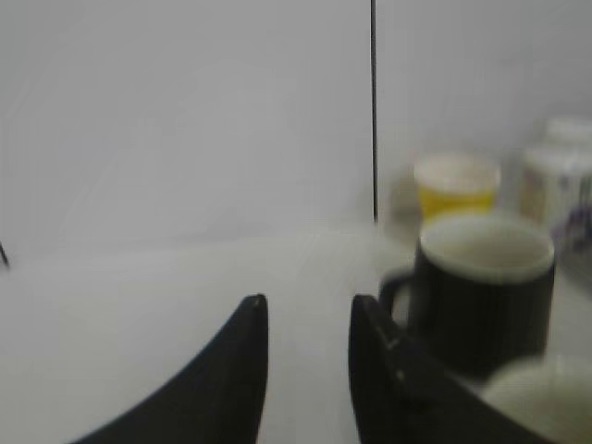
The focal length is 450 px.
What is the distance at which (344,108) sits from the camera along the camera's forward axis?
1.447ft

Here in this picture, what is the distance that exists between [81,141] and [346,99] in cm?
25.1

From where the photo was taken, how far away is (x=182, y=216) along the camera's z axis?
0.472m

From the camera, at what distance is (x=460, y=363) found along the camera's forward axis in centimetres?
28.9

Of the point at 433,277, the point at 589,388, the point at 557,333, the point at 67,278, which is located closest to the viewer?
the point at 589,388

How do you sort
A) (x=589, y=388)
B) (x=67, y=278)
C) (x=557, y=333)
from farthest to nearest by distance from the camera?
(x=67, y=278), (x=557, y=333), (x=589, y=388)

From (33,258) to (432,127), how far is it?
430 millimetres

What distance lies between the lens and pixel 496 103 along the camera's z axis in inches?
18.06

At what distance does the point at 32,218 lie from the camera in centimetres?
45.4

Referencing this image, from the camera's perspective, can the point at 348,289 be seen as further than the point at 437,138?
No

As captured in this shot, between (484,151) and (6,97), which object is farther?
(484,151)

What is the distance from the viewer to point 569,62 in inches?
17.71

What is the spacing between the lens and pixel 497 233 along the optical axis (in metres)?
0.320

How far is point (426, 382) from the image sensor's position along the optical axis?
7.7 centimetres

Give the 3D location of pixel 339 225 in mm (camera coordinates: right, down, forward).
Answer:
(47, 21, 498)

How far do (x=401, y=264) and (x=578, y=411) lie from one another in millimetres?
224

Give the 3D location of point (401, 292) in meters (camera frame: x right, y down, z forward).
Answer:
(0.067, 0.054, 0.287)

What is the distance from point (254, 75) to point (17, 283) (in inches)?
12.04

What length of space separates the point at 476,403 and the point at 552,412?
7.24 inches

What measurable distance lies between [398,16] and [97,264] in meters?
0.378

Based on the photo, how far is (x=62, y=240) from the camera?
1.536ft

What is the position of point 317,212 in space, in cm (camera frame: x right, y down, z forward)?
(2.3, 0.6, 48.8)

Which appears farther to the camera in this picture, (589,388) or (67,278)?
(67,278)
